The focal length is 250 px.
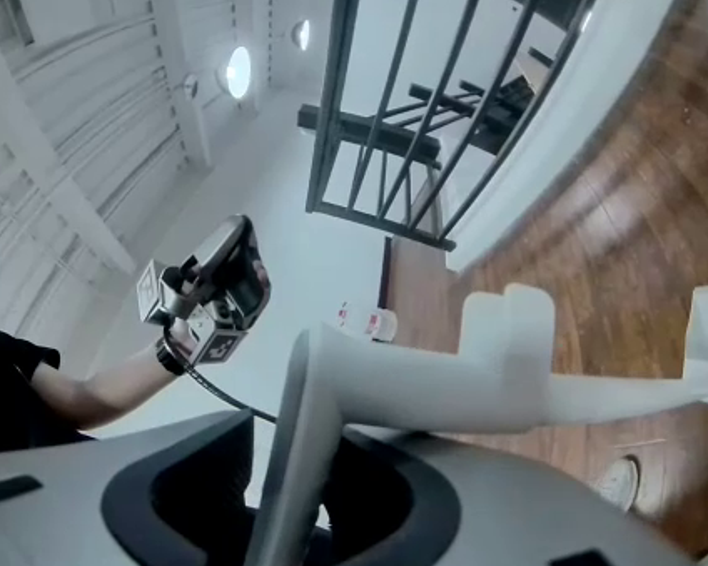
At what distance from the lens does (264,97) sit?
4200 mm

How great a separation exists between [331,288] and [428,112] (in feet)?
6.639

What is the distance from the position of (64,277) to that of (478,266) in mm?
3233

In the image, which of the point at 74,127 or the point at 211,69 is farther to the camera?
the point at 211,69

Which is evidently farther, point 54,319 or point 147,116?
point 147,116

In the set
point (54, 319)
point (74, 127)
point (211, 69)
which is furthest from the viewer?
point (211, 69)

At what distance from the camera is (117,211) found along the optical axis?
184.5 cm

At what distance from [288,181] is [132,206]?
2023 mm

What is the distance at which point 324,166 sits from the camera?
1.159 metres

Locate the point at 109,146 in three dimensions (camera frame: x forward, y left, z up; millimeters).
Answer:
(1493, 2225, 1383)

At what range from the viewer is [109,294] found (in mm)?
1821

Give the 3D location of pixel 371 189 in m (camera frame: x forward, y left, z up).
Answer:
(3.343, -0.265, 1.245)

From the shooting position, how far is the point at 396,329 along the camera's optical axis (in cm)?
229.9

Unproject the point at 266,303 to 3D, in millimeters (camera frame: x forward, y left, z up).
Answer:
(314, 113, -26)

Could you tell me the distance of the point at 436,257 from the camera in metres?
1.946

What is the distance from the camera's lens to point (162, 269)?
0.867 ft

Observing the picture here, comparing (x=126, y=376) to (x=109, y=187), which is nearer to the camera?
(x=126, y=376)

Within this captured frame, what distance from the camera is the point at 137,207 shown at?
2.138 metres

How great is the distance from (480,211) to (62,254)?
315.4 cm

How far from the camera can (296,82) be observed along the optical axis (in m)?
4.439

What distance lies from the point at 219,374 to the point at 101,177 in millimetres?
2280

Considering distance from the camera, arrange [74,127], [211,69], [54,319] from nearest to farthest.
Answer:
[74,127] < [54,319] < [211,69]

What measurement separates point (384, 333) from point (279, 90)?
5.316 m
